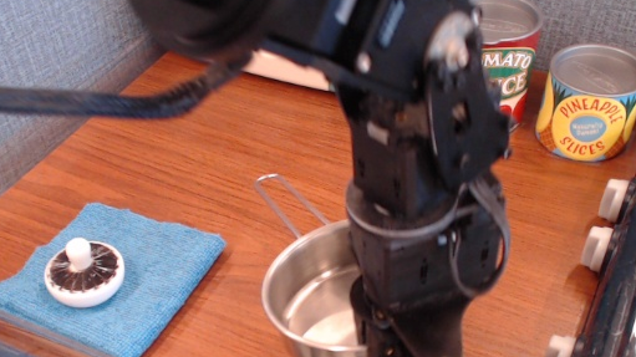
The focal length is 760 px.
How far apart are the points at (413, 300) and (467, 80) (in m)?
0.099
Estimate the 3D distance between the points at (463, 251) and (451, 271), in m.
0.010
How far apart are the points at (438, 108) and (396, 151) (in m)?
0.025
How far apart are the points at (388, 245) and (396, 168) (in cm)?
3.3
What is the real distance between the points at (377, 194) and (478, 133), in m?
0.040
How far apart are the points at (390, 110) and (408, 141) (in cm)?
1.7
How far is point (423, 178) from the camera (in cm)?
24.2
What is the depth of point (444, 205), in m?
0.258
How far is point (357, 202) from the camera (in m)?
0.262
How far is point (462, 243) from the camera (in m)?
0.271
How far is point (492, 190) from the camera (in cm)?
26.4
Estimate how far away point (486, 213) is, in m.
0.263
